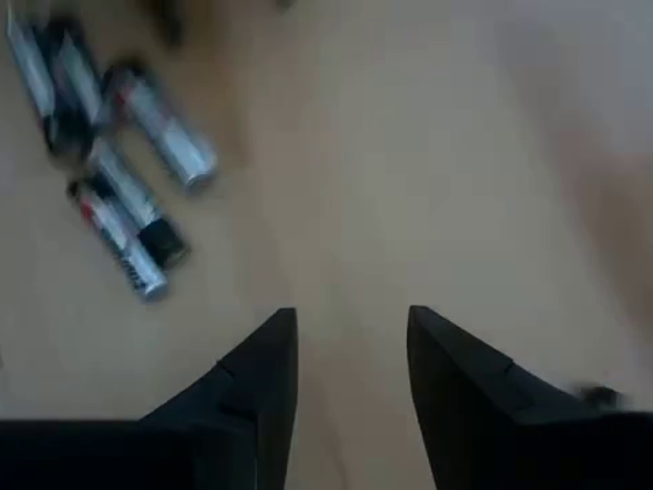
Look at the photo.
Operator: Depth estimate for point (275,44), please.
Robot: 16.2 cm
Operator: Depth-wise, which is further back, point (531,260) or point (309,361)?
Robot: Point (531,260)
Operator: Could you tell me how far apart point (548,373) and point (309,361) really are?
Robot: 8.0 cm
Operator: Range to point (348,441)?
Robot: 13.0 cm
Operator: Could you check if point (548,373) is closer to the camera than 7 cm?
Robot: No
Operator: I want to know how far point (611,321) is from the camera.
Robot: 15.9 cm
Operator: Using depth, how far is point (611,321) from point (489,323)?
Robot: 4.7 cm
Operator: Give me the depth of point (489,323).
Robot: 14.9 cm
